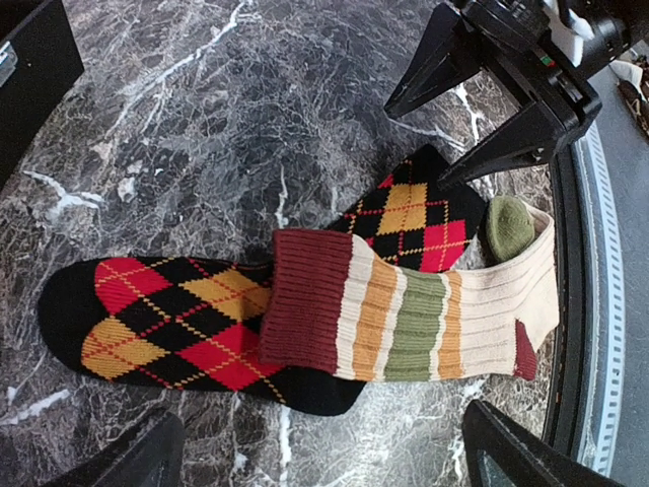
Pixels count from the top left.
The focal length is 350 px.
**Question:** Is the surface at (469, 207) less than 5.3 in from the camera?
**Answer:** No

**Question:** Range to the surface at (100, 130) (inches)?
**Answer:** Around 7.6 in

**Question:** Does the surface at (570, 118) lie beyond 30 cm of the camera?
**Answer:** No

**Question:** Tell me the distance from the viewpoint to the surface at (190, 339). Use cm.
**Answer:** Around 16.1 cm

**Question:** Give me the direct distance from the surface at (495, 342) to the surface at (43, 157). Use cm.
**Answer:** Around 32.3 cm

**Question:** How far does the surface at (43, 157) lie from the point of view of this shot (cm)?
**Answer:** Around 17.8 cm

